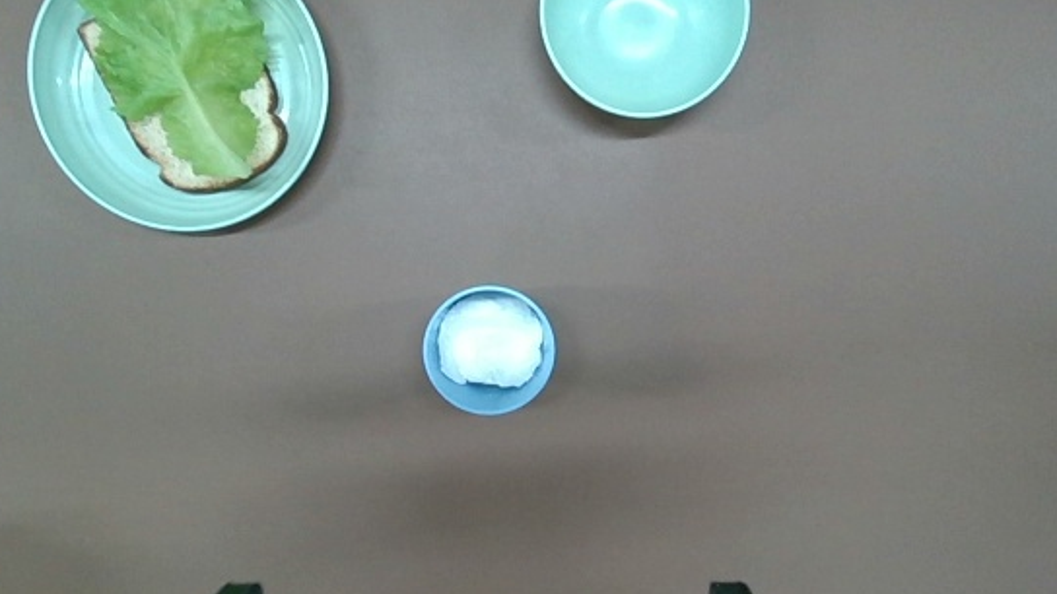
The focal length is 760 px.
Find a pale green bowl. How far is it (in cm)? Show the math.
Position in the image: (644, 0)
Endpoints: (541, 9), (749, 9)
Apparent size = 749 − 541 = 208 px
Actual size ≈ 13.6 cm
Distance = focal length × actual size / apparent size = 760 × 13.6 / 208 = 49.7 cm
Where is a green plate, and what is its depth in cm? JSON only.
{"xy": [88, 140], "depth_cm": 51.7}
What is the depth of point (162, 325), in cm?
54.6
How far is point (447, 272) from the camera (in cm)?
54.8
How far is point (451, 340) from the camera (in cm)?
50.3
